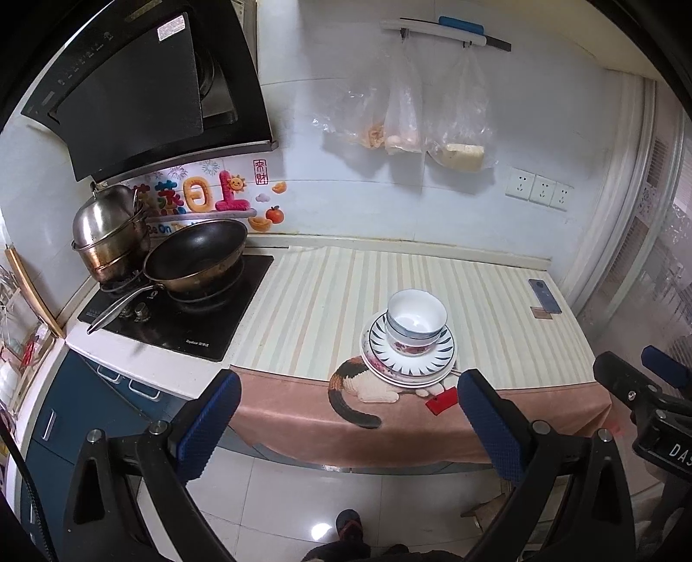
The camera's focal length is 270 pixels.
Prompt: Please compare the point at (227, 270) and the point at (523, 379) and say which is nearer to the camera.
Response: The point at (523, 379)

Prompt: Please determine how far apart the point at (355, 91) and the point at (439, 351) are.
Response: 606 millimetres

Prompt: Estimate, in the real 3D scene, the distance from the point at (227, 270) to the point at (386, 404).
Response: 479 millimetres

